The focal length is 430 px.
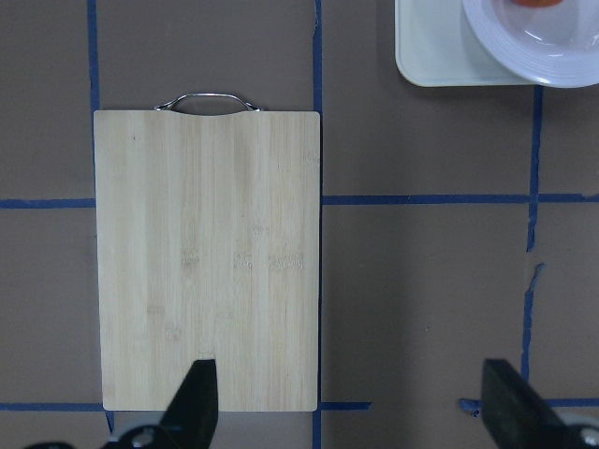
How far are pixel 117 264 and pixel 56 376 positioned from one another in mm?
159

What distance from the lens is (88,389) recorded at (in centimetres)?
50.7

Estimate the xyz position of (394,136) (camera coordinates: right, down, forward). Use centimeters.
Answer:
(10.2, -9.9, 47.8)

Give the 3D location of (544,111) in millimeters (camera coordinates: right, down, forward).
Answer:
(265, -125, 474)

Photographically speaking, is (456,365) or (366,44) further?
(456,365)

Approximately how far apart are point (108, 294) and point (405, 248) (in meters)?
0.34

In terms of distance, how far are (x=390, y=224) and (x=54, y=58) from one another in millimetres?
411

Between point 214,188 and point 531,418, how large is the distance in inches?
15.78

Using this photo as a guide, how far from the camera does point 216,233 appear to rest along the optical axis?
1.560 ft

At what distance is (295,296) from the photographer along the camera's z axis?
48.4cm

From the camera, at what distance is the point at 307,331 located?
489 mm

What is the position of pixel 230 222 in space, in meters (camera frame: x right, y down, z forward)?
(-0.078, -0.005, 0.474)

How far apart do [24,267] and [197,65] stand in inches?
11.87

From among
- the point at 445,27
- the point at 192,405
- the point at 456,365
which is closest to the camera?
the point at 192,405

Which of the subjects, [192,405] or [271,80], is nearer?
[192,405]

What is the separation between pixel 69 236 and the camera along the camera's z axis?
0.49 metres

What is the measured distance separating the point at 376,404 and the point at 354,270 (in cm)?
16.1

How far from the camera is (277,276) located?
481 millimetres

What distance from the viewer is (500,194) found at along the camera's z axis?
1.576ft

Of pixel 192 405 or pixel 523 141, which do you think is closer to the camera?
pixel 192 405

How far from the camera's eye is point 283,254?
47.9cm

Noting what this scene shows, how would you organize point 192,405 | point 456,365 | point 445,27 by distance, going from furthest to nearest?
point 456,365, point 445,27, point 192,405

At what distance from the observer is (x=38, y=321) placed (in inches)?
19.66
